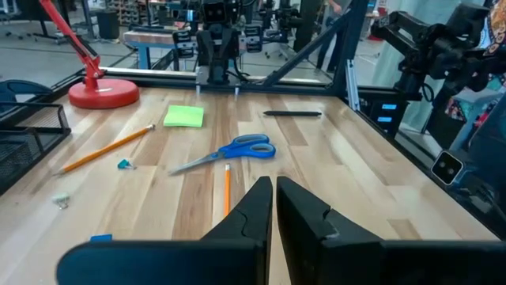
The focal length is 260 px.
Input: How far apart sideways are the gripper tips and the scissors at column 238, row 150, and in what direction? Roughly is fine. Tell me briefly.
Output: Approximately 0.04 m left.
Input: Distance of the scissors at column 238, row 150 from the lens? Roughly is fine. Tell me briefly.
Output: Roughly 0.44 m.
